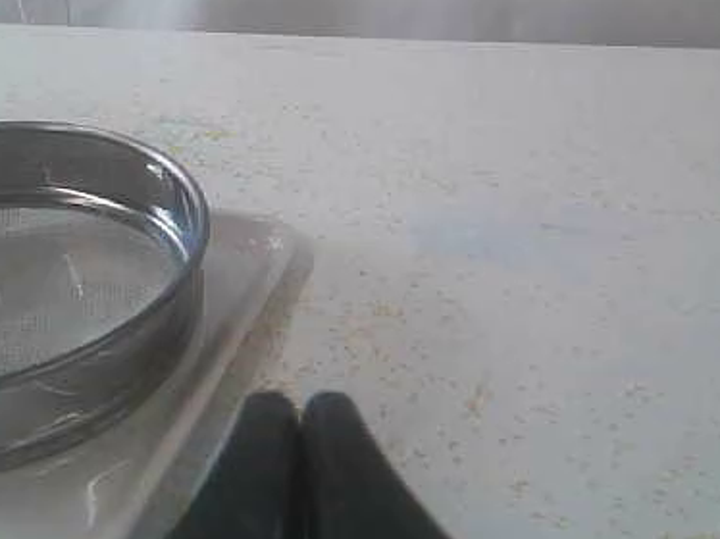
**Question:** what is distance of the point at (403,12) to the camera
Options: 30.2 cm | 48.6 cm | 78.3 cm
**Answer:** 78.3 cm

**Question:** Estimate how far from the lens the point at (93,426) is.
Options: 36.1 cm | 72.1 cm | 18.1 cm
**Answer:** 36.1 cm

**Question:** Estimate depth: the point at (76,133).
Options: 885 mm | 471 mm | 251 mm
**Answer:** 471 mm

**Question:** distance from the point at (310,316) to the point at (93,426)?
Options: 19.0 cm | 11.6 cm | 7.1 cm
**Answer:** 11.6 cm

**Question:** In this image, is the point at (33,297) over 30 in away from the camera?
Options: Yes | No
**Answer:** No

